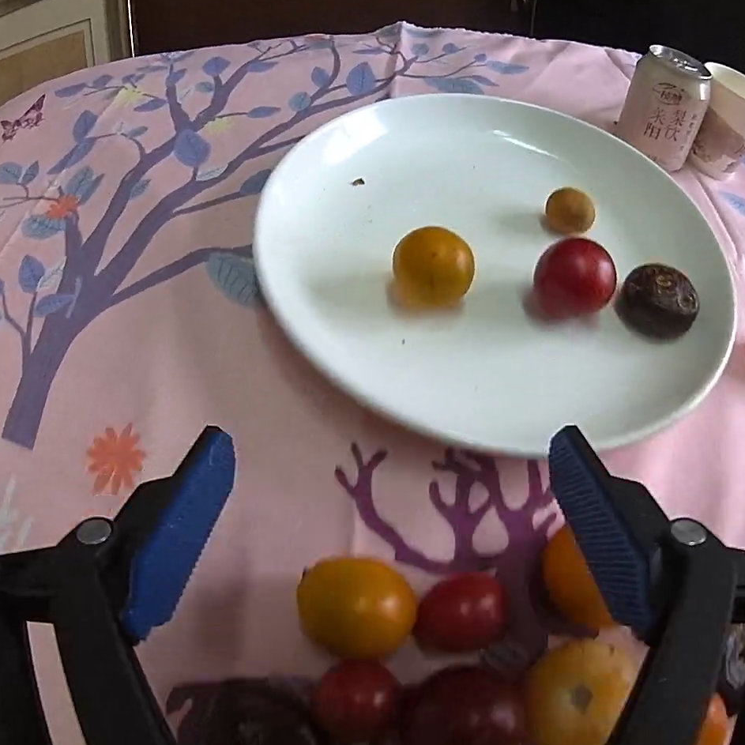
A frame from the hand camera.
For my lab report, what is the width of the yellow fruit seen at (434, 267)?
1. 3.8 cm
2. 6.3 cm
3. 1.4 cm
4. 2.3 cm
1
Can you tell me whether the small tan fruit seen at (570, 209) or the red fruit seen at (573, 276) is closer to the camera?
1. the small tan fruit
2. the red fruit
2
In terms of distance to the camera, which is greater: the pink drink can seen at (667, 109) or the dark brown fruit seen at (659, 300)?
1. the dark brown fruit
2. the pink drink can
2
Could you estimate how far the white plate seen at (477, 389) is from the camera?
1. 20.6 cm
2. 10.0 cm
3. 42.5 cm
1
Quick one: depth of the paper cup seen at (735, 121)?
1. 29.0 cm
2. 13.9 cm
1
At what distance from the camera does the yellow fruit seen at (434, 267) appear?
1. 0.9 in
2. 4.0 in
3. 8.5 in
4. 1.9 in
3
